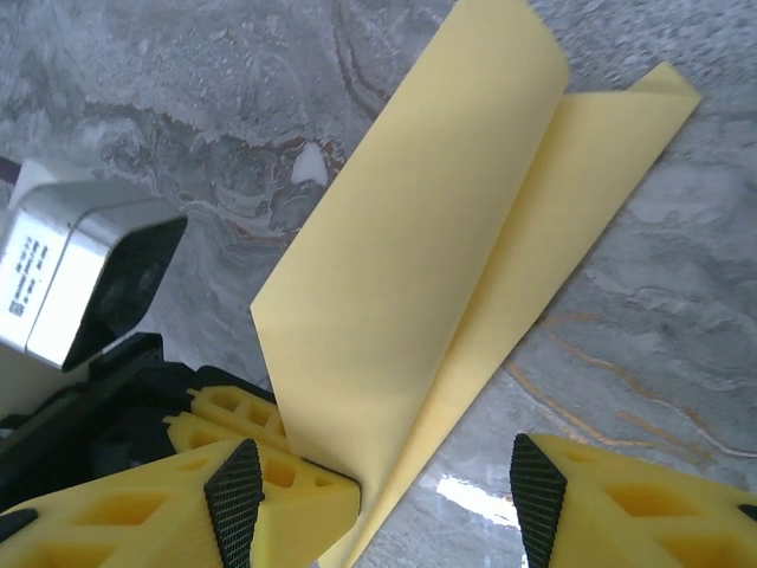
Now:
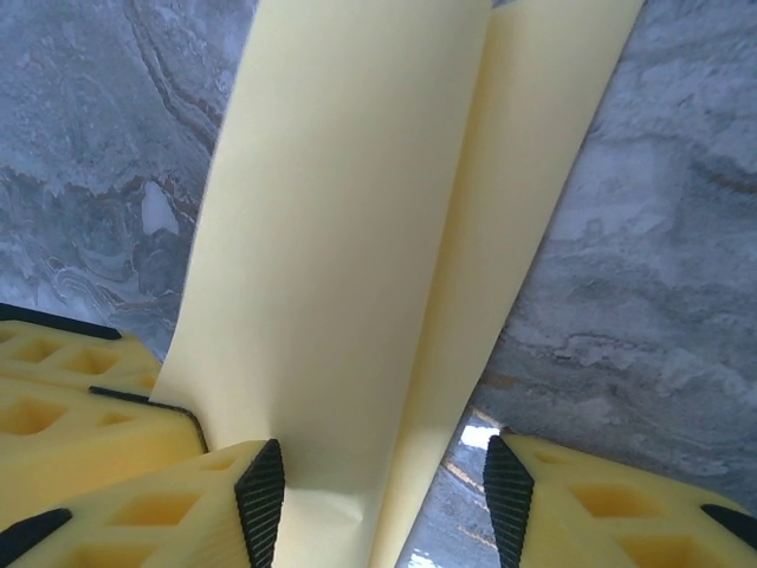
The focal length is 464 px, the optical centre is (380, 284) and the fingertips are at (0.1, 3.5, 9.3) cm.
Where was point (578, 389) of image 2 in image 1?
[639, 326]
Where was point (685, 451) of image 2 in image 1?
[708, 372]
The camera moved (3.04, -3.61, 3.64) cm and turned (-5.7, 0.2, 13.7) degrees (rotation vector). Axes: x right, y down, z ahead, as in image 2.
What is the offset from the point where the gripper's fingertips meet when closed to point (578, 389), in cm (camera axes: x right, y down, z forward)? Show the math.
In image 1: (639, 326)
Lens distortion: small
With the camera's turn undone = (639, 326) rotated by (5.7, -0.2, -13.7) degrees = (635, 218)
Parallax in y = 218 − 389 = -171 px
Pixels from centre = 218 − 284 = -66 px
Depth = (focal length × move down − pixels from centre × move ahead) / parallax = (464 × (-3.61) − (-66) × 3.64) / (-171) = (-1675.04 − (-240.24)) / (-171) = -1434.8 / (-171) = 8.4 cm
Right of the camera = (x − centre x) × depth / focal length = (578 − 380) × 8.4 / 464 = 3.6 cm
Down from the camera = (y − centre y) × depth / focal length = (389 − 284) × 8.4 / 464 = 1.9 cm
From the fingertips = (right, down, depth) − fingertips = (3.6, 1.9, 8.4) − (0.1, 3.5, 9.3) = (3.5, -1.6, -0.9) cm
If I closed now, would that point be between the fingertips? maybe
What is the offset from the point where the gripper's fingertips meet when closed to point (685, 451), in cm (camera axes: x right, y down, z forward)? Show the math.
In image 1: (708, 372)
Lens distortion: small
With the camera's turn undone = (708, 372) rotated by (5.7, -0.2, -13.7) degrees = (710, 246)
Parallax in y = 246 − 451 = -205 px
Pixels from centre = 246 − 284 = -38 px
Depth = (focal length × move down − pixels from centre × move ahead) / parallax = (464 × (-3.61) − (-38) × 3.64) / (-205) = (-1675.04 − (-138.32)) / (-205) = -1536.72 / (-205) = 7.5 cm
Right of the camera = (x − centre x) × depth / focal length = (685 − 380) × 7.5 / 464 = 4.9 cm
Down from the camera = (y − centre y) × depth / focal length = (451 − 284) × 7.5 / 464 = 2.7 cm
From the fingertips = (right, down, depth) − fingertips = (4.9, 2.7, 7.5) − (0.1, 3.5, 9.3) = (4.8, -0.8, -1.8) cm
If I closed now, would that point be between the fingertips? maybe
